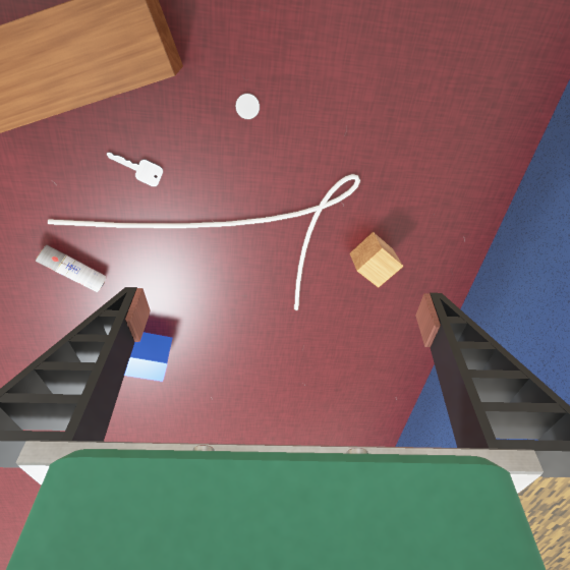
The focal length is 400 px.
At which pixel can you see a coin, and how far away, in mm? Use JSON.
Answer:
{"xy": [247, 106], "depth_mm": 374}

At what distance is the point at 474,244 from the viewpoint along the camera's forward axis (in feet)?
1.612

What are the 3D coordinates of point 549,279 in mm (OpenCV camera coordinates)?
(343, -7, 517)

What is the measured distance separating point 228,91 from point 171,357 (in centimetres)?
35.7

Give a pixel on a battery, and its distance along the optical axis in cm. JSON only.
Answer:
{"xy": [71, 268], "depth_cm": 44.0}

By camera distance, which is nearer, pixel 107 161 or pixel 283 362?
pixel 107 161

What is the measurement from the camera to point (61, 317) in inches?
19.69

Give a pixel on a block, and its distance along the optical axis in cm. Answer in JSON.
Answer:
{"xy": [80, 56], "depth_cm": 29.6}

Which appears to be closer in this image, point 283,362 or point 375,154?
point 375,154

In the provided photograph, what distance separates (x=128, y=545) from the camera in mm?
71

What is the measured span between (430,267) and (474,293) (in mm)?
218

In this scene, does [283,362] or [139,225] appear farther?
[283,362]

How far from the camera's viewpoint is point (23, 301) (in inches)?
18.98

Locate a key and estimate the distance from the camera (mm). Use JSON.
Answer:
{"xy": [141, 169], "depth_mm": 398}

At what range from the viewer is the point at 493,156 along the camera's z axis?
0.426 m

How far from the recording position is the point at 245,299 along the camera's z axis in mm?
510

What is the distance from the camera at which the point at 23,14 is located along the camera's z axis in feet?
1.053

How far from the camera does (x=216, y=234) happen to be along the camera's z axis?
45.2 centimetres

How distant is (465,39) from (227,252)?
1.032 ft

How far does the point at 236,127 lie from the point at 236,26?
8.2 centimetres

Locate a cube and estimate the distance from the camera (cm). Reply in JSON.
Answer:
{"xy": [376, 260], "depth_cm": 44.6}

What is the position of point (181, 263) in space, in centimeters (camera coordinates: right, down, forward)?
(-12.2, -2.6, 47.0)
